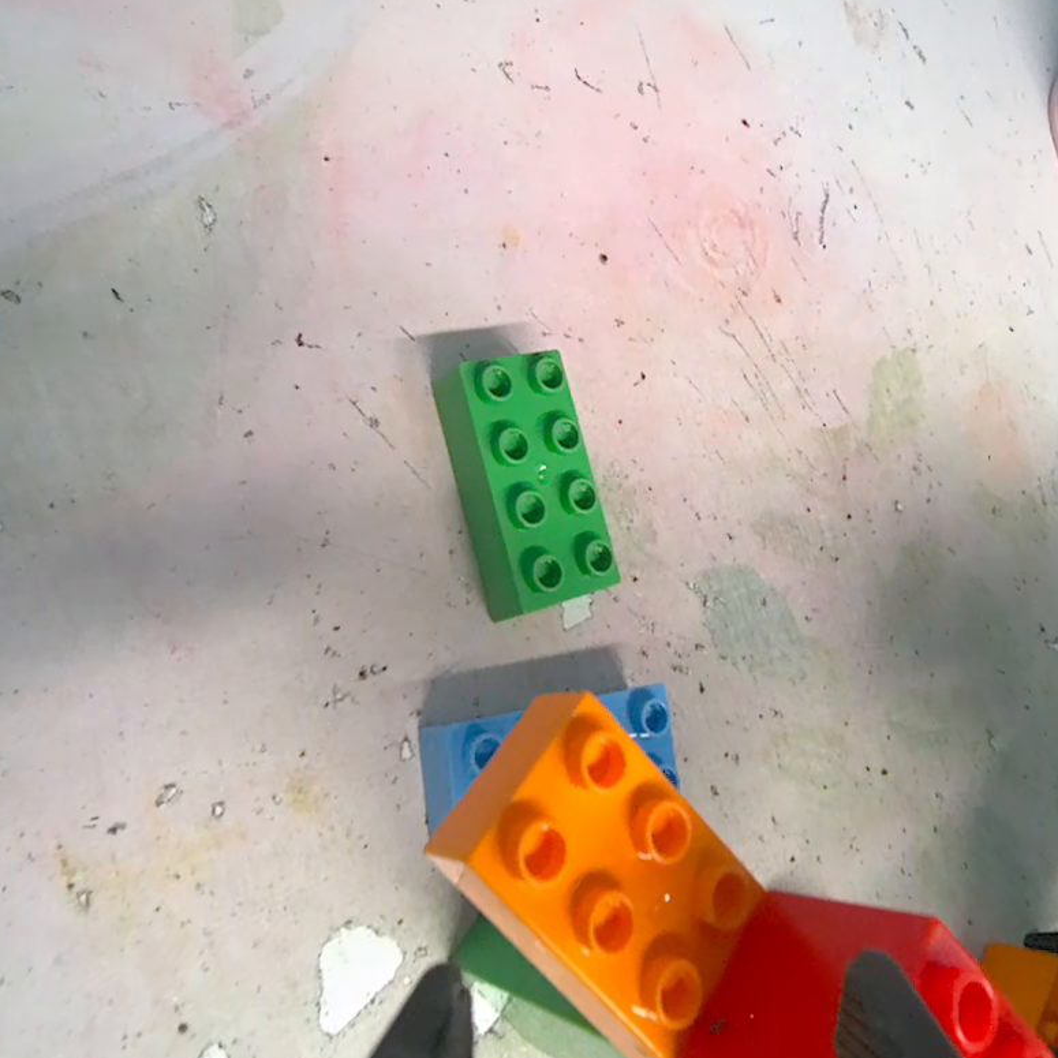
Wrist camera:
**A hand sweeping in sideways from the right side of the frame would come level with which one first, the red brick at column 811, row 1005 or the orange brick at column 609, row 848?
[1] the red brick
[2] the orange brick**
[1]

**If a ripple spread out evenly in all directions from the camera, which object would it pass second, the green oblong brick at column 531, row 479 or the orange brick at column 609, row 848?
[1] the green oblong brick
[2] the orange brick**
[1]

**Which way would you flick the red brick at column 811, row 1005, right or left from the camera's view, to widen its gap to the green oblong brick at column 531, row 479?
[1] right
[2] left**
[1]

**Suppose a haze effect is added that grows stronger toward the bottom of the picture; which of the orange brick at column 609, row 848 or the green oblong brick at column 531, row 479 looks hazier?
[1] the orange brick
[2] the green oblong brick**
[1]

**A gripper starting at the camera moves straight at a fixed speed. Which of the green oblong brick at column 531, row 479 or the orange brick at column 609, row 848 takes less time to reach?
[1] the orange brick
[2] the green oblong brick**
[1]

